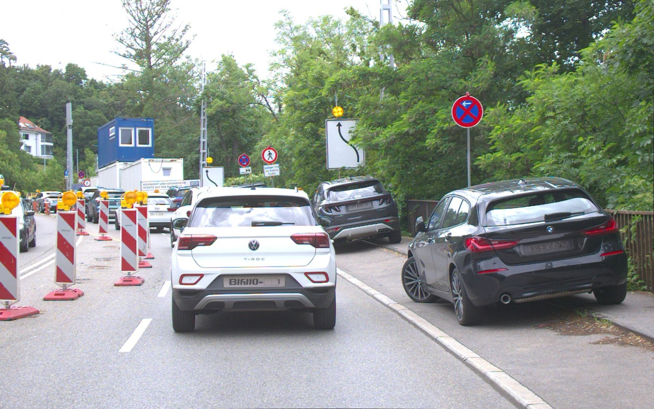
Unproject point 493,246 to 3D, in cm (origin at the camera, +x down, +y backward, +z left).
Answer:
(47, -1189, -171)

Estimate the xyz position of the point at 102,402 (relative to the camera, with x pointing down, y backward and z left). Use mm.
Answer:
(1450, -8431, 1607)

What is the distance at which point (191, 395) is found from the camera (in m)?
8.78

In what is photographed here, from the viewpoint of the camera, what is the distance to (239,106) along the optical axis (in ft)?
235

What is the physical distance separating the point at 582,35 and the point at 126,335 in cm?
2297

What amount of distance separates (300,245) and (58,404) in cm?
377

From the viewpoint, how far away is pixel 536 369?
30.9 ft

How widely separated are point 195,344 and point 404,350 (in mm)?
2131

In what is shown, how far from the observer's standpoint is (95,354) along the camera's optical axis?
11.0m

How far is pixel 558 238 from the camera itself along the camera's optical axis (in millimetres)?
11766

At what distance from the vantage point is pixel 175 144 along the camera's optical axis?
249ft

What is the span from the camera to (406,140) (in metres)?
27.9

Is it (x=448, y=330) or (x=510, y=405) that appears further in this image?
(x=448, y=330)

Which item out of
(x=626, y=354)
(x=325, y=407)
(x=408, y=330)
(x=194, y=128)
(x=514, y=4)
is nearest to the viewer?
(x=325, y=407)

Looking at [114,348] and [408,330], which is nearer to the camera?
[114,348]

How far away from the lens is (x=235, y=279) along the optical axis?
37.8ft

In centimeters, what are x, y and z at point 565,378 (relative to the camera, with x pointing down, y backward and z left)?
(135, -891, -184)

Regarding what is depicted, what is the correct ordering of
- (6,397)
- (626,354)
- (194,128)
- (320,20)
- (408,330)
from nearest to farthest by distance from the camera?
(6,397), (626,354), (408,330), (320,20), (194,128)

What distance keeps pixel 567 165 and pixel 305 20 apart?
32.0 meters

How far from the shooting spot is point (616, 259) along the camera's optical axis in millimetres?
11863

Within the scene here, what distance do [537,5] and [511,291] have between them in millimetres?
16119

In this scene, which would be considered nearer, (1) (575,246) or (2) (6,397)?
(2) (6,397)

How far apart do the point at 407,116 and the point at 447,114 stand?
18.6ft
